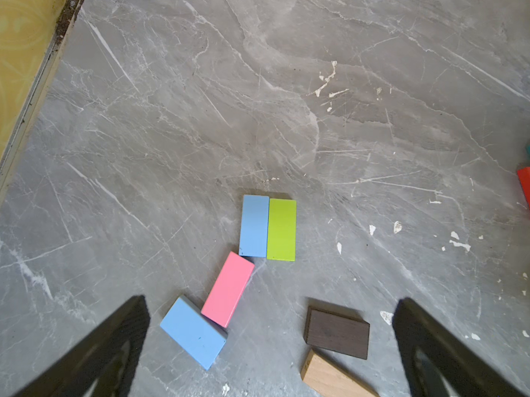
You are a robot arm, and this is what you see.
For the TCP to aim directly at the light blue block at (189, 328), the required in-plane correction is 7.3 centimetres to the left and 14.9 centimetres down.
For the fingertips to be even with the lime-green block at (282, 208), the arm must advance 16.6 centimetres.
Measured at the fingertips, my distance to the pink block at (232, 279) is 17.1 centimetres.
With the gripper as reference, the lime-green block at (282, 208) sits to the right.
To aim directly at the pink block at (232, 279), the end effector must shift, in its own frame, down.
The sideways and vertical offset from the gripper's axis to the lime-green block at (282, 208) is 1.8 centimetres to the right and 7.5 centimetres down.
